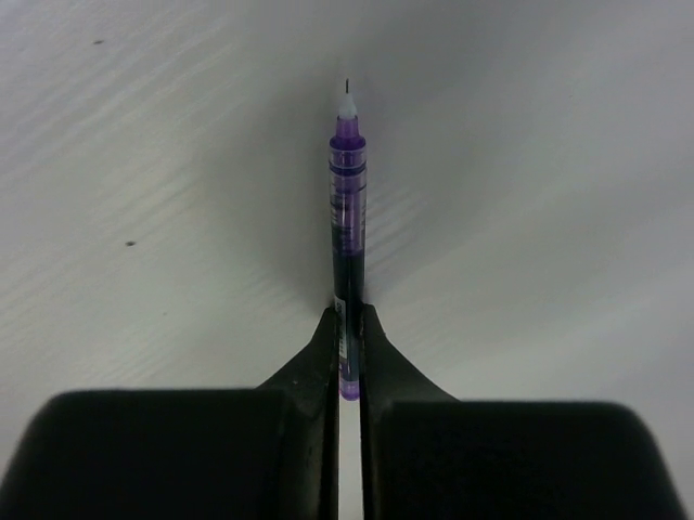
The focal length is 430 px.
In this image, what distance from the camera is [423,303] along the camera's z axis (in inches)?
6.18

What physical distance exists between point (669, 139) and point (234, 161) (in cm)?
13.2

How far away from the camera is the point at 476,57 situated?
103mm

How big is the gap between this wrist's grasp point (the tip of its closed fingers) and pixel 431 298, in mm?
31

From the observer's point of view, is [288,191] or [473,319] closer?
[288,191]

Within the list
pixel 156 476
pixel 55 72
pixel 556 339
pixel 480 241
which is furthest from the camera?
pixel 556 339

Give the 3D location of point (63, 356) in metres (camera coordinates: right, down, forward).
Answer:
(-0.094, 0.031, 0.136)

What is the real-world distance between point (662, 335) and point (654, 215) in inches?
3.64

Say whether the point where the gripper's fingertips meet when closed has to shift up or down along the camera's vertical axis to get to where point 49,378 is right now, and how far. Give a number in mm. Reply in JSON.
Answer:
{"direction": "down", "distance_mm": 21}

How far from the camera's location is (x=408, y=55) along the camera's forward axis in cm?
9.9

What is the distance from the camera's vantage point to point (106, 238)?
11.2 cm

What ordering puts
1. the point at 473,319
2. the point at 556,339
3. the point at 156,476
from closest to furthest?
the point at 156,476 → the point at 473,319 → the point at 556,339

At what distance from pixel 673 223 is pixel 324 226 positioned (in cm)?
13.4

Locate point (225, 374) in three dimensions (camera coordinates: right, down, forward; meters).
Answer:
(-0.048, 0.042, 0.158)

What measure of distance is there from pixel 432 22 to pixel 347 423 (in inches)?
3.61

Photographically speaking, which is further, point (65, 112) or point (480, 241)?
point (480, 241)

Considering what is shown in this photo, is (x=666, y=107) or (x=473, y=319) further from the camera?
(x=473, y=319)

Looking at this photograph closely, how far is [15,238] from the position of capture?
107 mm

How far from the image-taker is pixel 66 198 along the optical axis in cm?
10.3

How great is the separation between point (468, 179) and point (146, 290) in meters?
0.102

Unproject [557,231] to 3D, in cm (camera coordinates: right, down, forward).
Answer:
(7.1, -1.1, 14.7)

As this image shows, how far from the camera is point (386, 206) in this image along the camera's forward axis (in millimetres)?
125

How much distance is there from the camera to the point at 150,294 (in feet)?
0.418

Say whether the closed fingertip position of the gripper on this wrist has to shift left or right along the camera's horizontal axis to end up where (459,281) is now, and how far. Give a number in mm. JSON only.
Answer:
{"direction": "right", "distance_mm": 40}

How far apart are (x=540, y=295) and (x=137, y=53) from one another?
0.155 metres

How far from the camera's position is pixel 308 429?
0.043 m

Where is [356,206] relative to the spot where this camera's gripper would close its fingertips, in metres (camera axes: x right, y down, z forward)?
(0.002, -0.033, -0.035)
